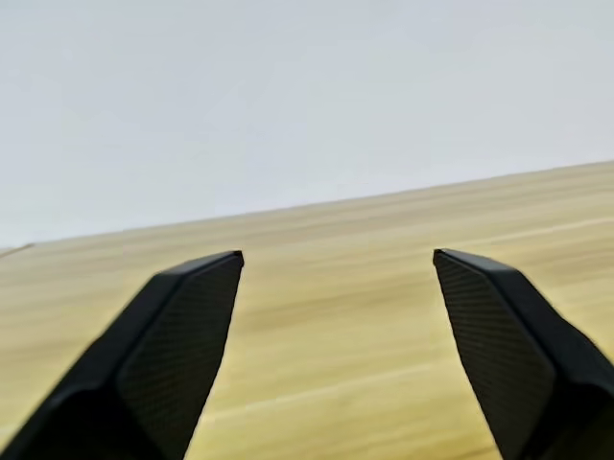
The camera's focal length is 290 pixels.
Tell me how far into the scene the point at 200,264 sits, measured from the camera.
around 7.5 cm

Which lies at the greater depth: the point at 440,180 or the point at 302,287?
the point at 440,180

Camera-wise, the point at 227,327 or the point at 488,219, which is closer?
the point at 227,327

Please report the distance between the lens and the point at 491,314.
around 6.6 cm

